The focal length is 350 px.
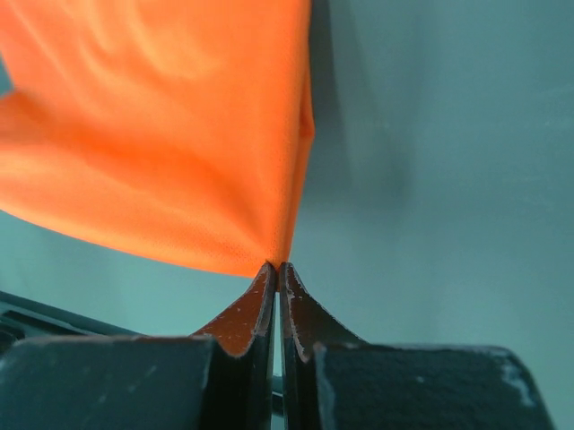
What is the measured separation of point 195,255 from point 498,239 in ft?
0.48

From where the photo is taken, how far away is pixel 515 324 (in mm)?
178

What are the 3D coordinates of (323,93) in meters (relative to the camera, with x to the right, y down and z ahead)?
(0.018, -0.063, 0.177)

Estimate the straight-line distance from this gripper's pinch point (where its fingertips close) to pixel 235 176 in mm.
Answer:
53

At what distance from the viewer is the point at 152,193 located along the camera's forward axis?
0.599ft

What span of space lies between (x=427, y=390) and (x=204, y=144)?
0.17m

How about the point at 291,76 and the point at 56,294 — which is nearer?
the point at 291,76

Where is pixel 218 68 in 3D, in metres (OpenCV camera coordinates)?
(-0.034, -0.075, 0.175)

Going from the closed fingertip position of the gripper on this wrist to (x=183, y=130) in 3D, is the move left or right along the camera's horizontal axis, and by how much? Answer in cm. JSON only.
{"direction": "left", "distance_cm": 5.2}

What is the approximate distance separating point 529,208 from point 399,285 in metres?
0.07

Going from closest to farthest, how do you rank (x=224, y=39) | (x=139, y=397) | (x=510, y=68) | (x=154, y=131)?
(x=139, y=397) < (x=510, y=68) < (x=224, y=39) < (x=154, y=131)

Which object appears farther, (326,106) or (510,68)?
(326,106)

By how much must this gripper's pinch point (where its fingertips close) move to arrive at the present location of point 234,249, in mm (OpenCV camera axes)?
(-20, -6, 9)

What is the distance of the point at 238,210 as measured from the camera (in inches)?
6.54

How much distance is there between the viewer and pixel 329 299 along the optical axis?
0.720 ft

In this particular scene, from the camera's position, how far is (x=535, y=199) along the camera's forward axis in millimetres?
155

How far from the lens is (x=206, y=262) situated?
166 millimetres

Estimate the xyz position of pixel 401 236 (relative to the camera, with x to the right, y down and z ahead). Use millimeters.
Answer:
(61, 10, 187)

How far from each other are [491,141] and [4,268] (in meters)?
0.48

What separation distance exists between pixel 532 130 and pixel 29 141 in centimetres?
27.5

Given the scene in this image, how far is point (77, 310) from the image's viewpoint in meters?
0.35

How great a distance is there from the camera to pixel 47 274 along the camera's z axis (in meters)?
0.35

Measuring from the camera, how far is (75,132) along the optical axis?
21.6 cm

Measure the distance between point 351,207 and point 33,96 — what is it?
224 mm

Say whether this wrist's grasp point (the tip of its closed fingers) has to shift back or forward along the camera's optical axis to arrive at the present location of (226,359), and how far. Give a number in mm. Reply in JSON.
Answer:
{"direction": "back", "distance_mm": 112}

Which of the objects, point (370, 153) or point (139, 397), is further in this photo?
point (370, 153)

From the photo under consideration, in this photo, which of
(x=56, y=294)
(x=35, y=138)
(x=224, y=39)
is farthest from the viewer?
(x=56, y=294)
